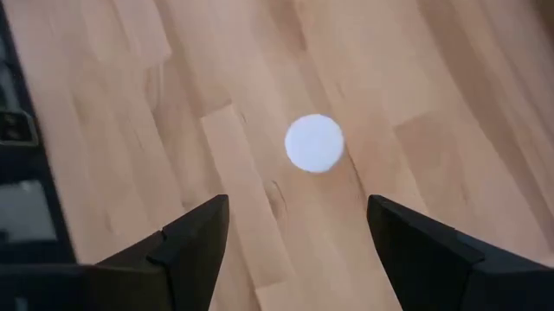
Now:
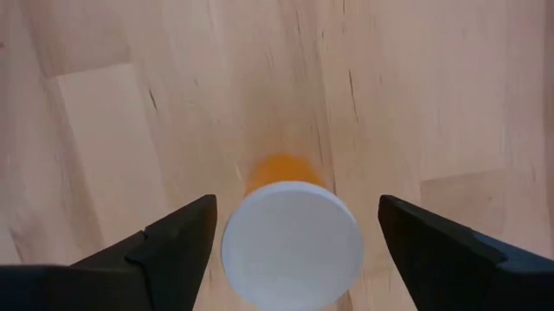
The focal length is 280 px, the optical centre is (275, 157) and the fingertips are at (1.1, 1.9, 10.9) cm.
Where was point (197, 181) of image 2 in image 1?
[270, 159]
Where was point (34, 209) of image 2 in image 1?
[191, 185]
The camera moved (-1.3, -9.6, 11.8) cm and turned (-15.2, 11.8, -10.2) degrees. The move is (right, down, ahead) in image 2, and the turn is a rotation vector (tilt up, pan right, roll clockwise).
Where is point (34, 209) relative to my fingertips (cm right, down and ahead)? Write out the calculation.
Match in image 1: (191, 185)
Lens distortion: small
Without the rotation = (191, 185) rotated by (15.2, -11.8, 10.2) degrees = (124, 87)
Parallax in y = 87 - 209 = -122 px
Pixels from centre = 87 - 157 = -70 px
Depth = (focal length × move down - pixels from centre × move ahead) / parallax = (280 × (-9.6) - (-70) × 11.8) / (-122) = (-2688 - (-826)) / (-122) = -1862 / (-122) = 15.3 cm
Right of the camera ≈ -13.4 cm
Down from the camera ≈ 2.8 cm
From the fingertips = (right, down, depth) - fingertips = (-13.4, 2.8, 15.3) - (1.1, 1.9, 10.9) = (-14.5, 0.9, 4.4) cm
Is that point where the fingertips would close? no
